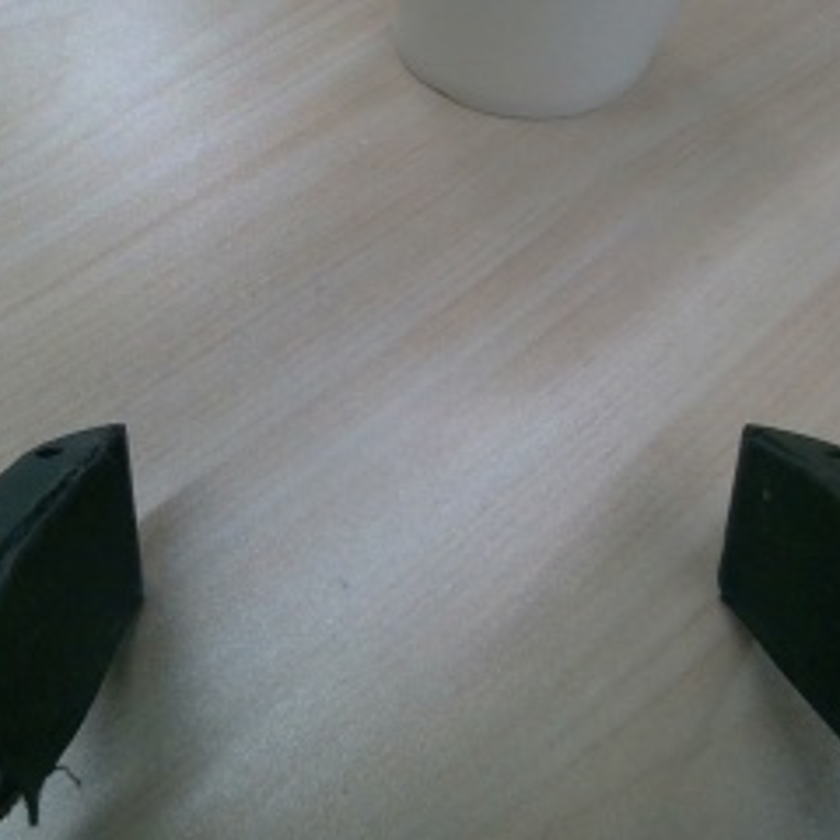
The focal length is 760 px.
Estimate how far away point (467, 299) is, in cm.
13.4
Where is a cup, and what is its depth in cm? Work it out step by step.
Pixel: (533, 61)
Endpoints: (404, 59), (649, 59)
Size in the image = 649 - 404 = 245 px
Physical size ~ 4.9 cm
Depth = focal length * physical size / size in the image = 760 * 4.9 / 245 = 15.2 cm
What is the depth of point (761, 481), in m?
0.086
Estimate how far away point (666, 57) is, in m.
0.162
